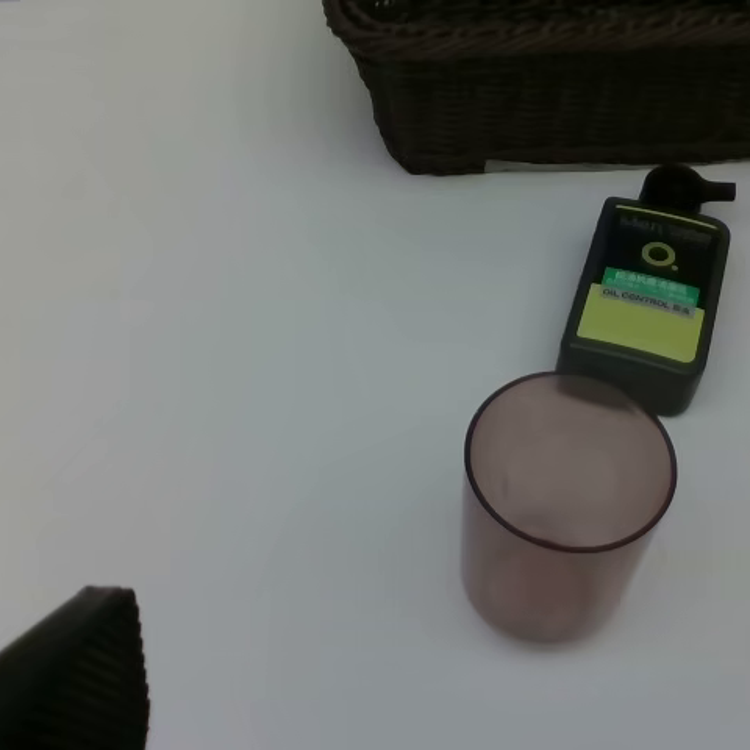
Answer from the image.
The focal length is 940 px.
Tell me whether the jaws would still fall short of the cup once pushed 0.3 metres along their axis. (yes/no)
no
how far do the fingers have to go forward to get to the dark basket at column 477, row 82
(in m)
approx. 0.393 metres
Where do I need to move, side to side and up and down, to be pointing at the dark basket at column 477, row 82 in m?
right: 0.023 metres, then up: 0.027 metres
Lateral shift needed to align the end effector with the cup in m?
right: 0.052 metres
